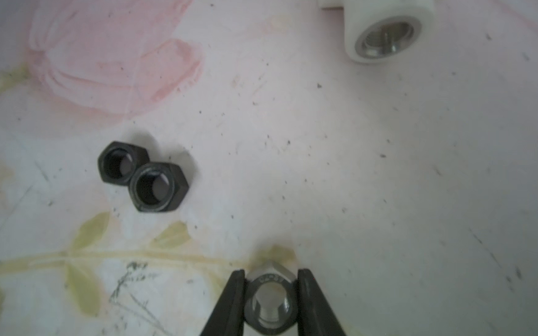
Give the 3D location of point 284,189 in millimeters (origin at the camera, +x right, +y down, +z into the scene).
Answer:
(8, 11, 115)

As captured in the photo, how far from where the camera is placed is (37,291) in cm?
11.0

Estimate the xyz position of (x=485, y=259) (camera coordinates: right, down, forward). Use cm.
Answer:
(11.3, 4.5, 10.9)

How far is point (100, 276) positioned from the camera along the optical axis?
0.111 meters

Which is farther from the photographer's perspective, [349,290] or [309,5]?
[309,5]

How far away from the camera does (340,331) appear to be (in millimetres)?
62

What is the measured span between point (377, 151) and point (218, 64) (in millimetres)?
104

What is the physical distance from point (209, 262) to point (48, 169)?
4.17 inches

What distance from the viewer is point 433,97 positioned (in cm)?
12.0

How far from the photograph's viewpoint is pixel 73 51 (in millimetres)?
127

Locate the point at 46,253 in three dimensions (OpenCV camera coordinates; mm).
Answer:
(-121, 43, 113)

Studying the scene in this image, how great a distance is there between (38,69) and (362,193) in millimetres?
206

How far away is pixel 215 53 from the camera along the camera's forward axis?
0.411 ft

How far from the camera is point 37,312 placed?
0.358 ft

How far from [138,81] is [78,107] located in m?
0.037

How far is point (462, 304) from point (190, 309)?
0.139 m

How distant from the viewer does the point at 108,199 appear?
116 mm

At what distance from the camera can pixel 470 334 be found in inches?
4.12

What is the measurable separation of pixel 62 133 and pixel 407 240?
0.202m
